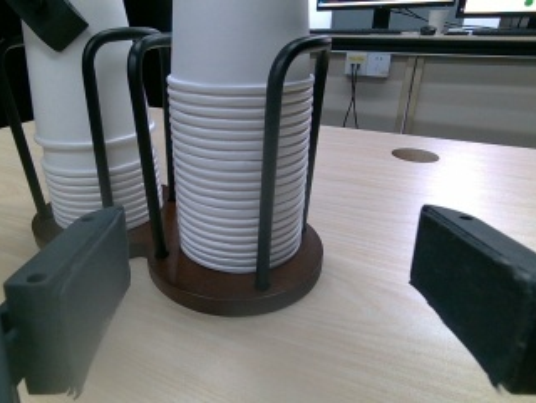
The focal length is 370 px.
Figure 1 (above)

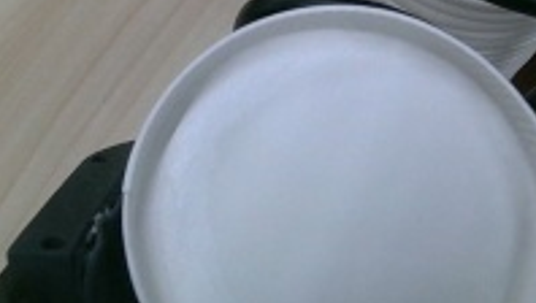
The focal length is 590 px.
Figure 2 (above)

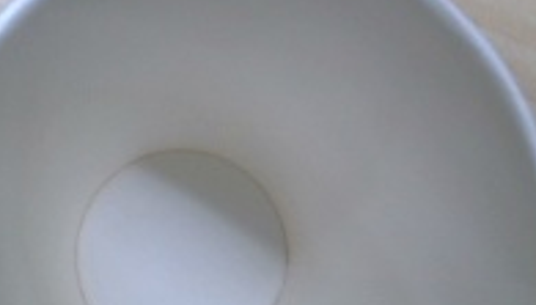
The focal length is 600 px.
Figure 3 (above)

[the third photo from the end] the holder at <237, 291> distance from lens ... 7.2in
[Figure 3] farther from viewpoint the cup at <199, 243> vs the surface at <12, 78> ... the cup at <199, 243>
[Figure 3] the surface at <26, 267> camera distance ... 3.2in
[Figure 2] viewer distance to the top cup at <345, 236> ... 3.0in
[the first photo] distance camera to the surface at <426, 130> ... 59.8in
